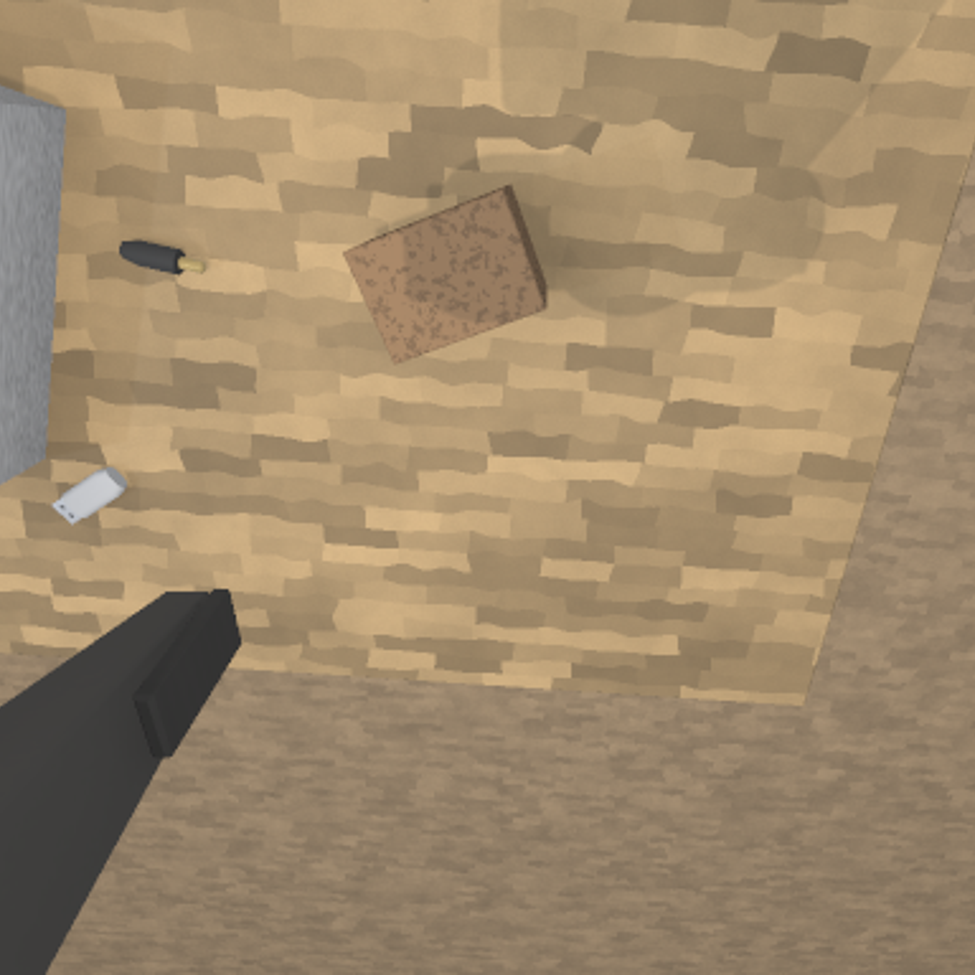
Q1. Shift the hand to face the plug at pixel <158, 257>: how much over and up or down? Tell me briefly.
A1. Slide 185 millimetres to the left and 7 millimetres up.

Q2. How far forward must the end effector still travel before its fingertips draw level with the plug at pixel <90, 493>? Tell me briefly.
A2. Still 259 millimetres.

Q3. What about the box at pixel <450, 275>, within 370 millimetres of the jaw tips? Yes or no?
A3. Yes.

Q4. How far should the hand move laterally to line up with the plug at pixel <90, 493>? Tell me briefly.
A4. 250 millimetres to the left, more or less.

